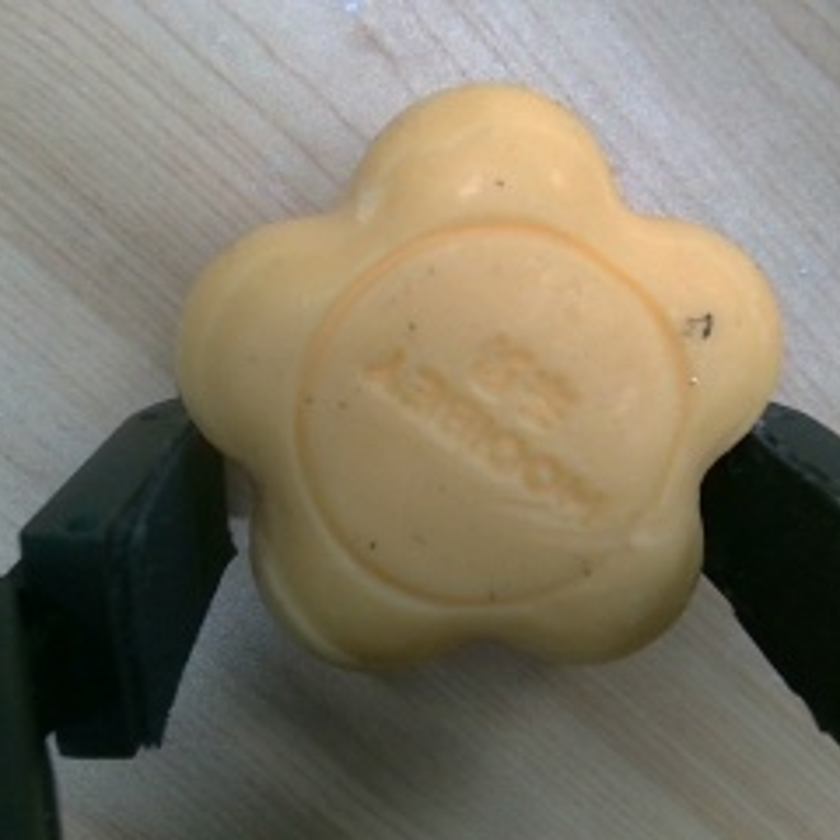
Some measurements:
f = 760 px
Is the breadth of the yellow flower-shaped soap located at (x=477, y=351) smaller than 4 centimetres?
No
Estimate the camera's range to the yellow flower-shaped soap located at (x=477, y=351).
Approximately 6.5 centimetres
